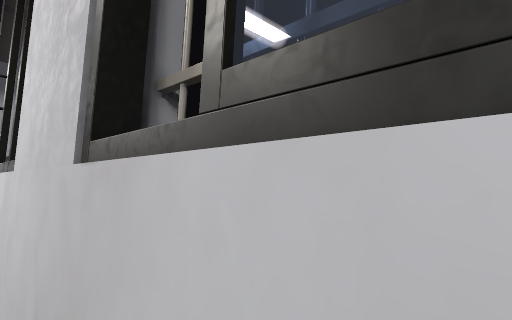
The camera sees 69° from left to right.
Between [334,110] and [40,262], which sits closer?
[334,110]

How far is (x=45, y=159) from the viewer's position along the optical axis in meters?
0.822

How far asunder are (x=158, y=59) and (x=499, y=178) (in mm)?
726

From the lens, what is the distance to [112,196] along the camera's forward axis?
50.7 centimetres

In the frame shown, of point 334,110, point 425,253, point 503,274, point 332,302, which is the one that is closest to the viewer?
point 503,274

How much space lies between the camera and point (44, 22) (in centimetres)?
99.9

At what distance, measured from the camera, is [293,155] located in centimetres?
26.3

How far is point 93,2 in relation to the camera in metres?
0.697

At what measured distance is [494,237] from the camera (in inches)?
6.53

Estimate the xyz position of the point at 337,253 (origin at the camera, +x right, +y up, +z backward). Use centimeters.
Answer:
(5.0, -5.7, -22.7)

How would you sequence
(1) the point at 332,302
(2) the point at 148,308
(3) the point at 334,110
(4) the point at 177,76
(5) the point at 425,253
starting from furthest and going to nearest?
(4) the point at 177,76, (2) the point at 148,308, (3) the point at 334,110, (1) the point at 332,302, (5) the point at 425,253

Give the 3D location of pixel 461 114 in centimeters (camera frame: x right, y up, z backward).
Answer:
(10.7, 2.4, -19.3)

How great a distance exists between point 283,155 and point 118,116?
49.7cm

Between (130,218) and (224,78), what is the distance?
21.4 centimetres

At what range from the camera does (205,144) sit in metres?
0.370

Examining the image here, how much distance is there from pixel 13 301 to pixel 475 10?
3.607 feet

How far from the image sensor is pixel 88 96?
2.216 ft

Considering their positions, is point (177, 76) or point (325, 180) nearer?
point (325, 180)

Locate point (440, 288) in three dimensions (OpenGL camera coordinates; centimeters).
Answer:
(9.0, -6.3, -18.0)

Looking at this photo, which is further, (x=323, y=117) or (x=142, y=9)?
(x=142, y=9)

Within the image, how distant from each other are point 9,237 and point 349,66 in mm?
1131

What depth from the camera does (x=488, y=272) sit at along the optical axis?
0.166 metres
